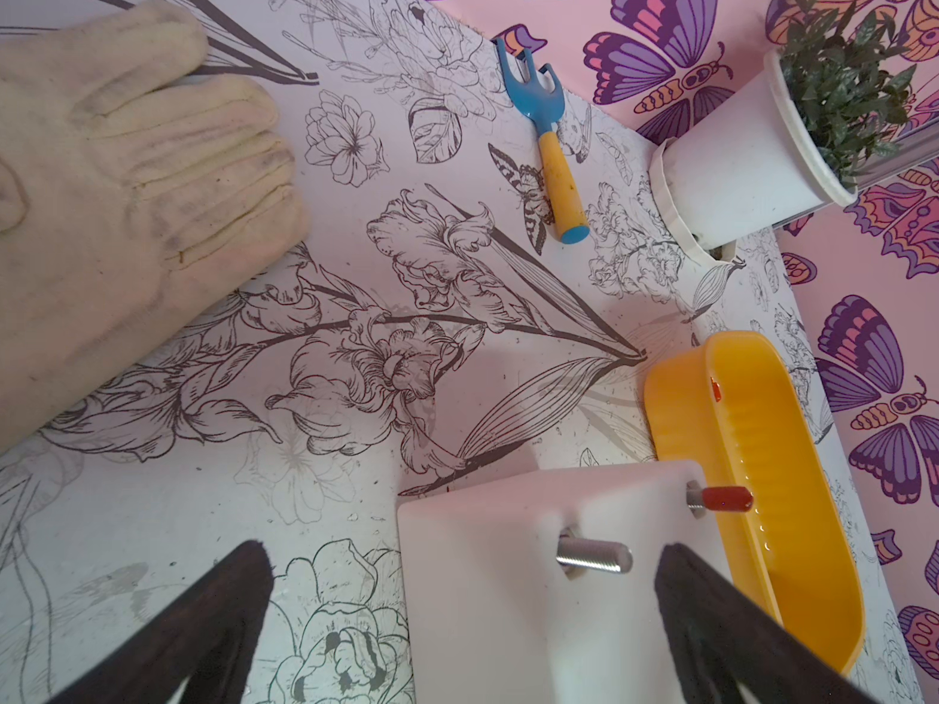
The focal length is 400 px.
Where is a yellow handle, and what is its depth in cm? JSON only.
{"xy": [559, 179], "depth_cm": 35.4}
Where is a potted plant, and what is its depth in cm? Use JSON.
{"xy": [770, 157], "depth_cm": 39.0}
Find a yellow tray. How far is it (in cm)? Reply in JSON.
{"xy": [755, 421], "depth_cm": 40.6}
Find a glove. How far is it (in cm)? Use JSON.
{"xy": [104, 199], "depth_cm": 17.4}
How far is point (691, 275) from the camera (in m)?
0.482
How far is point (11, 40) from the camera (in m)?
0.177
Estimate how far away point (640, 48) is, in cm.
44.1
